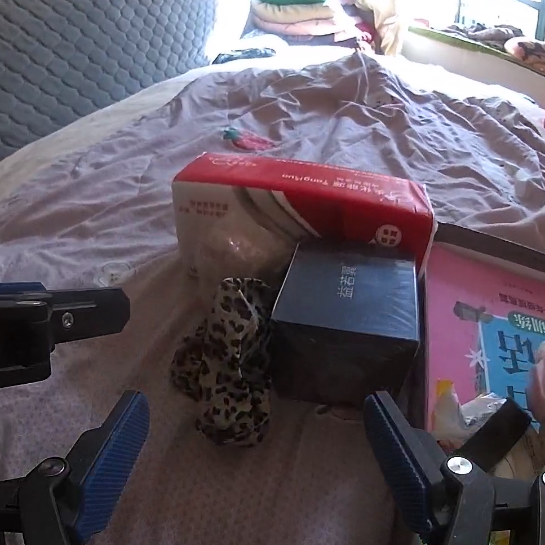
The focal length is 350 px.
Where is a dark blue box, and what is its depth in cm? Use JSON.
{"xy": [345, 323], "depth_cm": 16.0}
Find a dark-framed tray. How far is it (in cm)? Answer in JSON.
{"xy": [520, 254], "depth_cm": 24.9}
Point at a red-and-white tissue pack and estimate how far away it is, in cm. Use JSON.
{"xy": [300, 205], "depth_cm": 20.8}
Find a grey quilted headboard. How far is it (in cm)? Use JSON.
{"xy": [41, 47], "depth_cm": 45.3}
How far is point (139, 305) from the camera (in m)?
0.247
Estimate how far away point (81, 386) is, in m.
0.199
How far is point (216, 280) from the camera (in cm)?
21.0
